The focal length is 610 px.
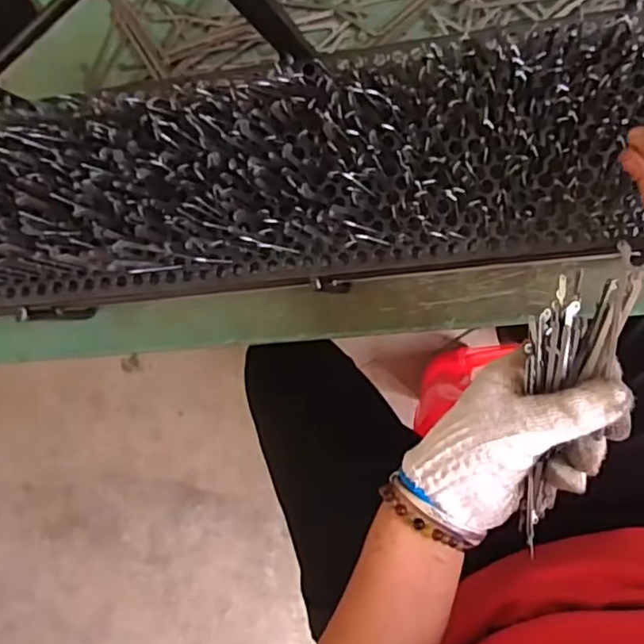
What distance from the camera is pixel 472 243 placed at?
369mm

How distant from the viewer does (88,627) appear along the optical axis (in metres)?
1.300

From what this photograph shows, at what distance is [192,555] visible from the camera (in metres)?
1.203

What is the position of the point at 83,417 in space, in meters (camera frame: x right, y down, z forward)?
(-0.429, 0.177, 1.267)

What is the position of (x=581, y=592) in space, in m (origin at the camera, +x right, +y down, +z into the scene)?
(0.169, 0.172, 0.373)

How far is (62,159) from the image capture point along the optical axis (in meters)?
0.405

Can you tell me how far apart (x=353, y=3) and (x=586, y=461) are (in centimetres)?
39.2

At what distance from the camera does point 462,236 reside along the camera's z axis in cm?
36.8

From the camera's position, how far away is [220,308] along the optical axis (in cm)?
49.1

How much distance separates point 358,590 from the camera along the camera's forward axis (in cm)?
34.3

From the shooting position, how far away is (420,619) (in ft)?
1.105

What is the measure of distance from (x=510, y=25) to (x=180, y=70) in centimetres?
27.2

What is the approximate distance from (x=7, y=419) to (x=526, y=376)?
1.202m

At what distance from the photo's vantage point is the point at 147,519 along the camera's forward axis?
1.228m

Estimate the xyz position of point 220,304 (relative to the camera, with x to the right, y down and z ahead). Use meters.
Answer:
(-0.070, -0.014, 0.490)

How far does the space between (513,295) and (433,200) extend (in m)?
0.112
